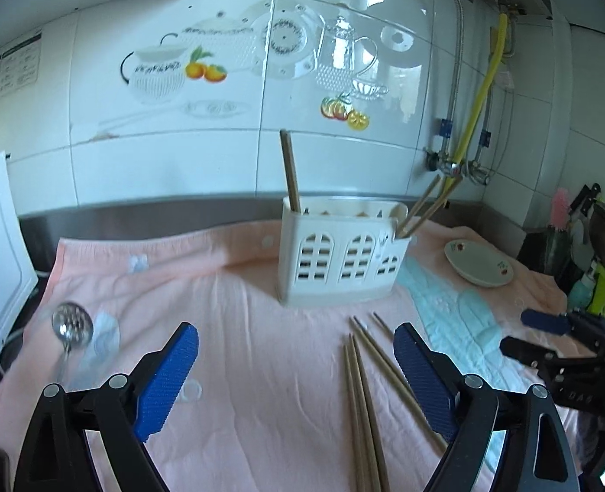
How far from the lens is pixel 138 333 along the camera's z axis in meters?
0.280

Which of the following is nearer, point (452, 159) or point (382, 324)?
point (382, 324)

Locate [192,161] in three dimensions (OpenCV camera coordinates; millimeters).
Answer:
(-175, -137, 387)

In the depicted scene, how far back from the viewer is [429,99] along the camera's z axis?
1.503 ft

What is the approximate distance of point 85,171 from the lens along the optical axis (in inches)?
12.62

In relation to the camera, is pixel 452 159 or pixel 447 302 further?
pixel 452 159

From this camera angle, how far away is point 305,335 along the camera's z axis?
1.087 ft

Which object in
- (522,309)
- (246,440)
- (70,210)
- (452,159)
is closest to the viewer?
(246,440)

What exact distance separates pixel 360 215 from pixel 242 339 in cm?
24.5

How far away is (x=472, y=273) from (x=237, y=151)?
1.762ft

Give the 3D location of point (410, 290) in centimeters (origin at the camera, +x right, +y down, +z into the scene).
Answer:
(19.4, 7.8, 44.7)

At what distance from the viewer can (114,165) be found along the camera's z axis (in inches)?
13.35

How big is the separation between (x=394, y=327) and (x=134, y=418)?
0.365 metres

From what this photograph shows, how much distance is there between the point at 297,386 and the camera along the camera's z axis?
0.859ft

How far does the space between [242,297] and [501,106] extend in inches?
32.24

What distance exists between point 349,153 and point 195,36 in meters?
0.342

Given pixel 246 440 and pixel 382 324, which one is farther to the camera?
pixel 382 324

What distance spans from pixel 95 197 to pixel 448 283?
2.235ft

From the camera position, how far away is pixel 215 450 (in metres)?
0.182

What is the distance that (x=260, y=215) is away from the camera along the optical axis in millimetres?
444

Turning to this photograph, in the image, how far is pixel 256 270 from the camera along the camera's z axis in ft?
1.453

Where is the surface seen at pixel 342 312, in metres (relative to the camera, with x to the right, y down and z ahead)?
(0.059, 0.097, 0.380)

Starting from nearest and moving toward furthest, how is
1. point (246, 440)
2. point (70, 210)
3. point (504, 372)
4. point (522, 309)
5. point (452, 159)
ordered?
point (246, 440), point (504, 372), point (70, 210), point (522, 309), point (452, 159)
